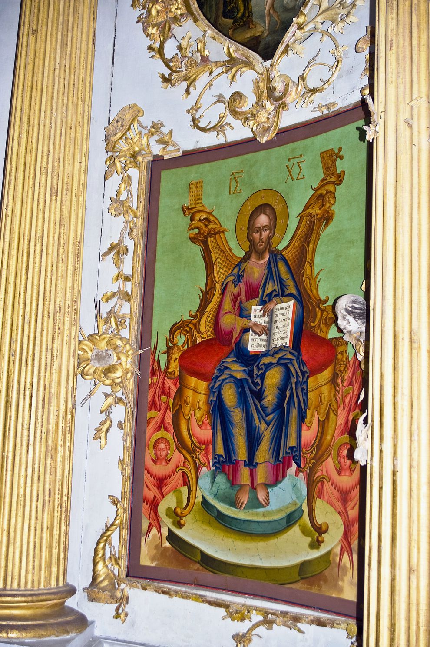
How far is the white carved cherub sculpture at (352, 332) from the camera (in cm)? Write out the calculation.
Endpoints: (360, 296), (360, 361)
Real size ≈ 33.9 cm
Apparent size = 361 − 296 = 65 px
Focal length ≈ 700 px
Distance from the camera = focal length × real size / apparent size = 700 × 33.9 / 65 = 365.1 cm
